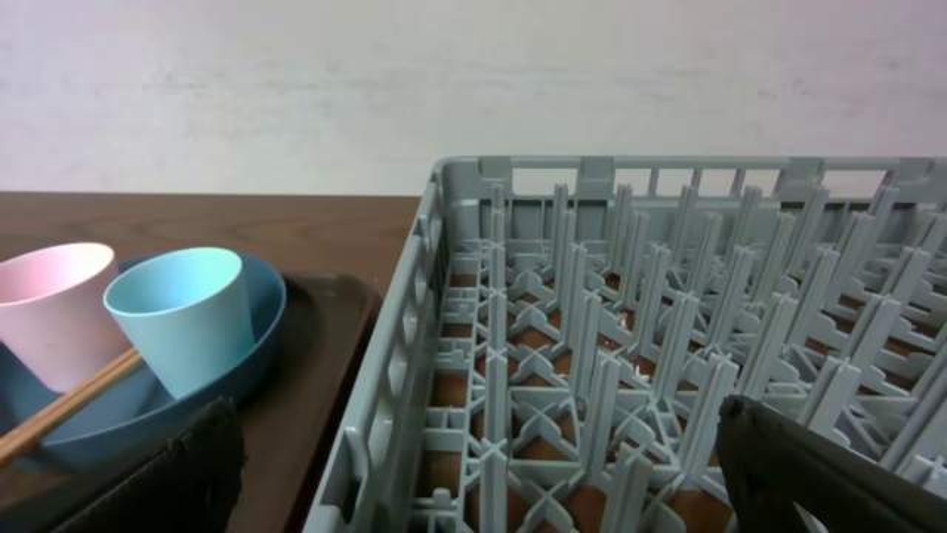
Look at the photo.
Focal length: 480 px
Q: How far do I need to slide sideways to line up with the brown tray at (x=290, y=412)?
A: 0.120 m left.
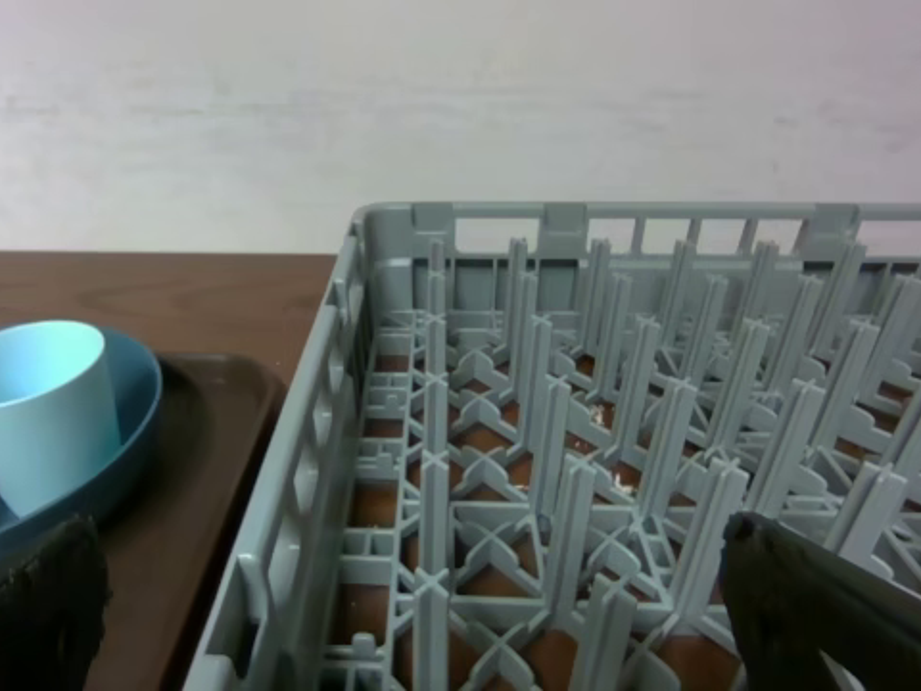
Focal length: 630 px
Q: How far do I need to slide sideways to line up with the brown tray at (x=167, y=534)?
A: 0.120 m left.
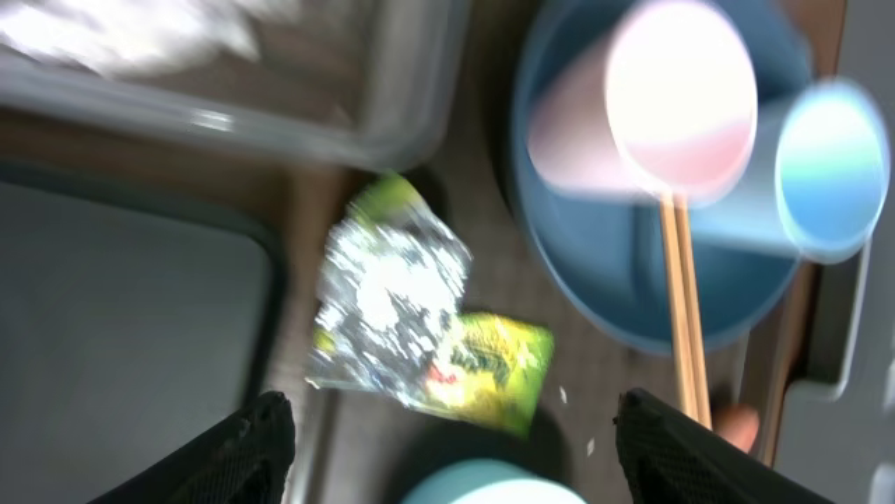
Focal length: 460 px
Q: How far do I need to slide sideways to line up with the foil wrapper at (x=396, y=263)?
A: 0.023 m left.
